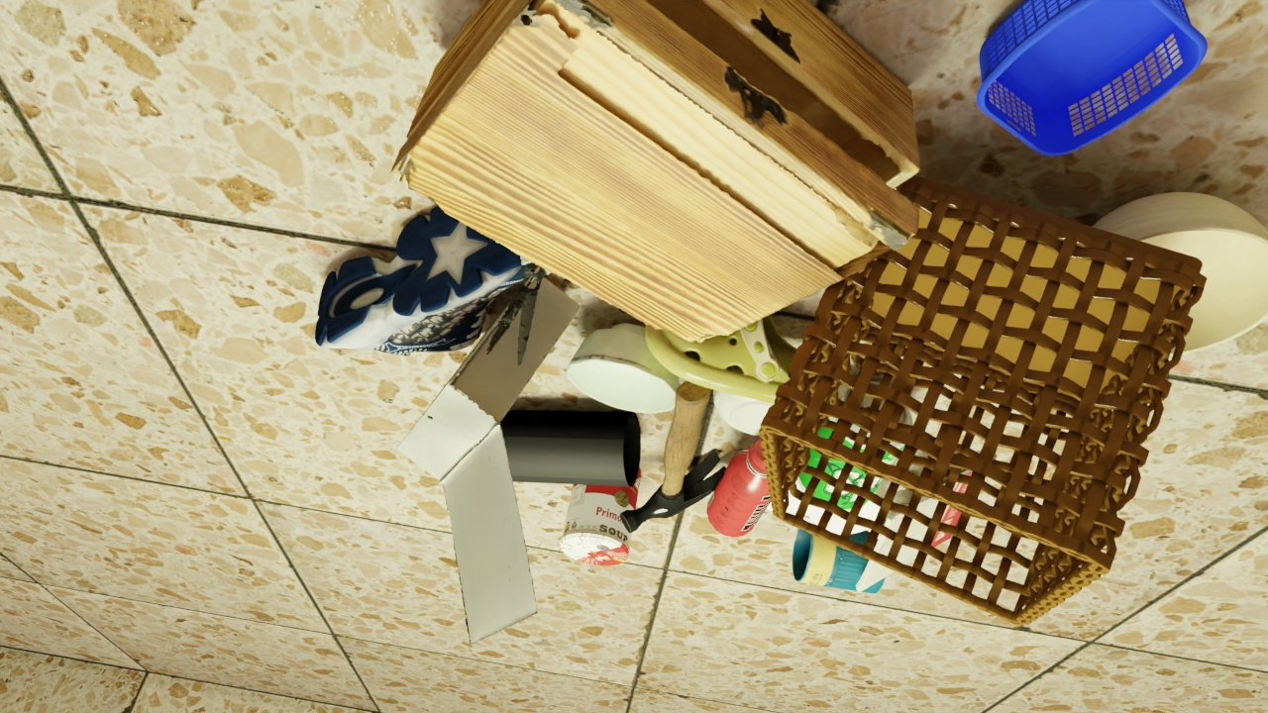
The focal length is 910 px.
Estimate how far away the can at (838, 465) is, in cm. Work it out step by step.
Edge pixels: (869, 396), (822, 500)
Real span across the view ≈ 12.1 cm
Span in the image = √((869 − 822)² + (500 − 396)²) = 114 px
Depth = focal length × real span / span in the image = 910 × 12.1 / 114 = 96.6 cm
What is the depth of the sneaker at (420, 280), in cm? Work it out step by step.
Edge pixels: (320, 346), (487, 237)
Real span across the view ≈ 19.3 cm
Span in the image = √((487 − 320)² + (346 − 237)²) = 199 px
Depth = focal length × real span / span in the image = 910 × 19.3 / 199 = 88.3 cm
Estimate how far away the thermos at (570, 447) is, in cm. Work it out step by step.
Edge pixels: (505, 447), (640, 448)
Real span across the view ≈ 16.0 cm
Span in the image = √((640 − 505)² + (448 − 447)²) = 135 px
Depth = focal length × real span / span in the image = 910 × 16.0 / 135 = 107.9 cm
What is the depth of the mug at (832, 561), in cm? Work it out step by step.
Edge pixels: (794, 577), (883, 580)
Real span across the view ≈ 12.0 cm
Span in the image = √((883 − 794)² + (580 − 577)²) = 89 px
Depth = focal length × real span / span in the image = 910 × 12.0 / 89 = 122.7 cm
